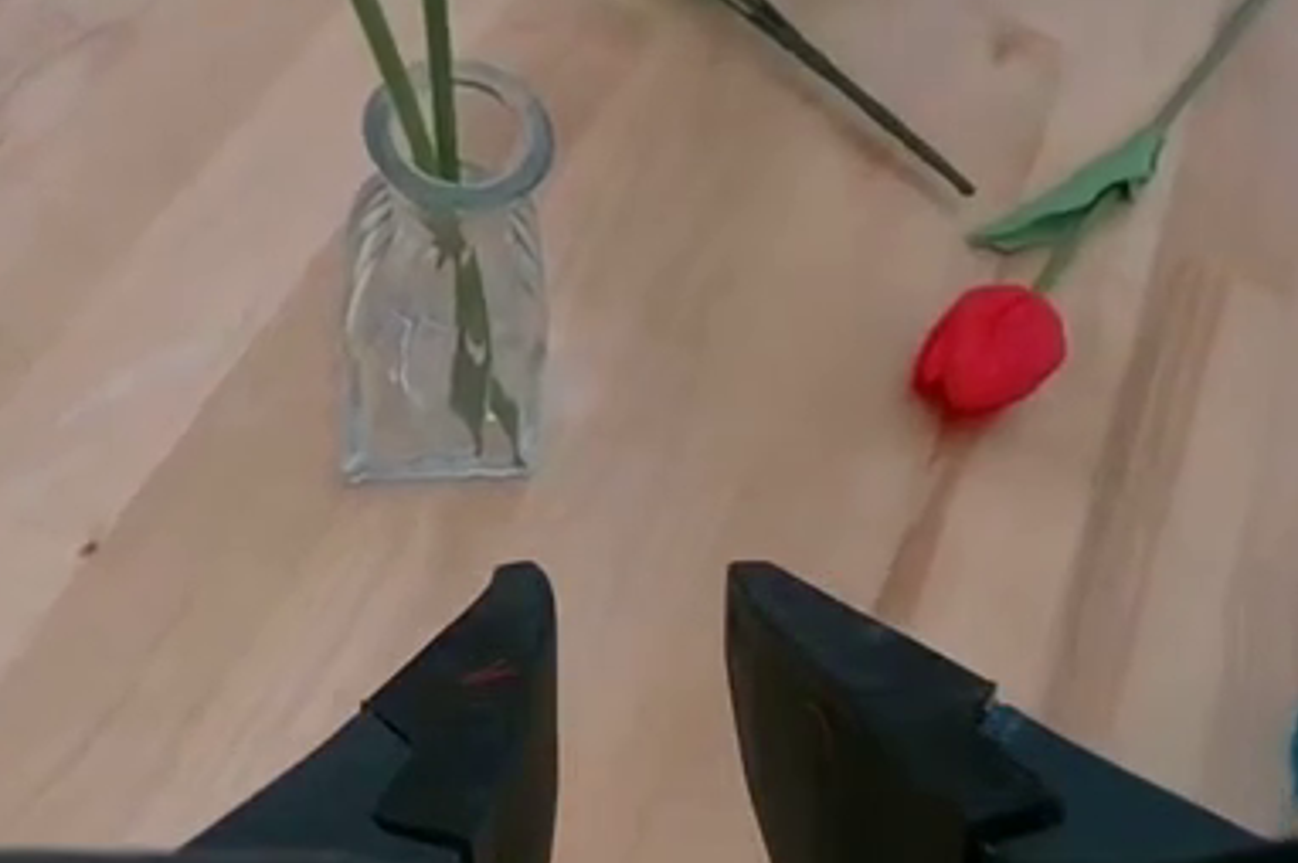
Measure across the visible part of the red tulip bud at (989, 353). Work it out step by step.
Real size ~ 3.2 cm
Opposite edges: (948, 313), (1028, 392)
Size in the image = sqrt((1028 - 948)**2 + (392 - 313)**2) = 112 px
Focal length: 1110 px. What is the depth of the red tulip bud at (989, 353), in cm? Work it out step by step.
Distance from the camera = focal length * real size / size in the image = 1110 * 3.2 / 112 = 31.7 cm
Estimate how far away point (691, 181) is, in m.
0.364
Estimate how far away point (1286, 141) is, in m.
0.411
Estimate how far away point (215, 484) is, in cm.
29.6
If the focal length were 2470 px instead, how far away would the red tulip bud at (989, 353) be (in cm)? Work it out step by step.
Distance from the camera = focal length * real size / size in the image = 2470 * 3.2 / 112 = 70.6 cm
